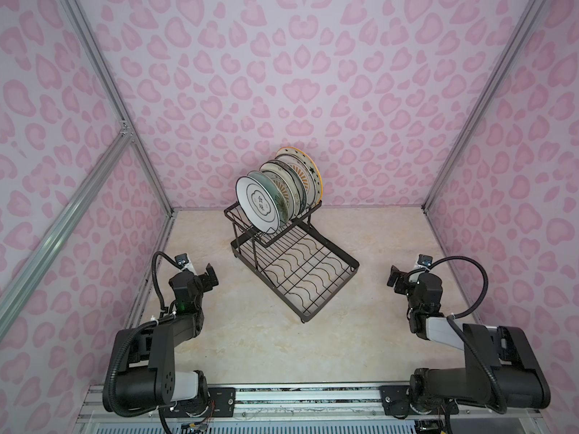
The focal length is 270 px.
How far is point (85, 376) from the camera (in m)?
0.76
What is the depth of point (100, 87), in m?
0.82
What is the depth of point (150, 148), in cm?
103.2
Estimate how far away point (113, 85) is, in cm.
83.5
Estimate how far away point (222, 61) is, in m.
0.82
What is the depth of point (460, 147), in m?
1.00
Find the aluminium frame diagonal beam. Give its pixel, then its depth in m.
(15, 293), 0.537 m
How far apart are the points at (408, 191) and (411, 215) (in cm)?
10.9
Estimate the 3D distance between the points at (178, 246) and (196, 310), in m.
0.46
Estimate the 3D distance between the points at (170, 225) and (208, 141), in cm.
42.6
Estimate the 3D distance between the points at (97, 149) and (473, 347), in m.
1.06
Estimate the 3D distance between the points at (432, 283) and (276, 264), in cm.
52.3
